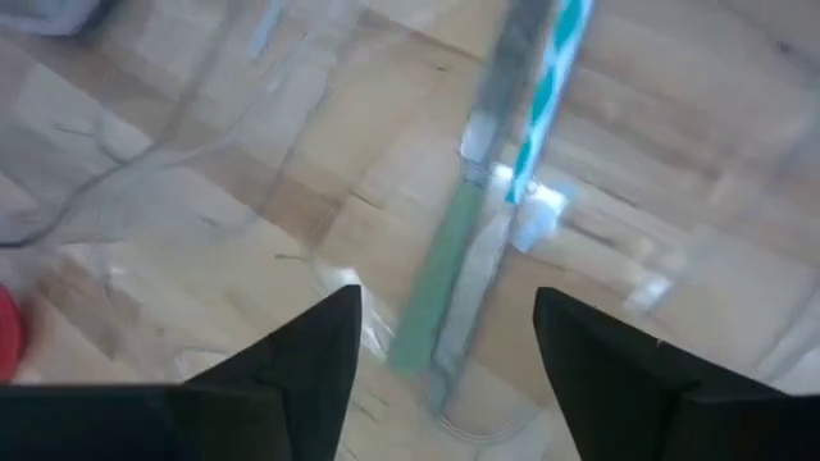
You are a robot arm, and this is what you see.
To pick up the pale green handle, how wide is it across?
Around 19 mm.
Length of the pale green handle?
Around 100 mm.
What's the depth of the pale green handle in this frame?
Around 206 mm.
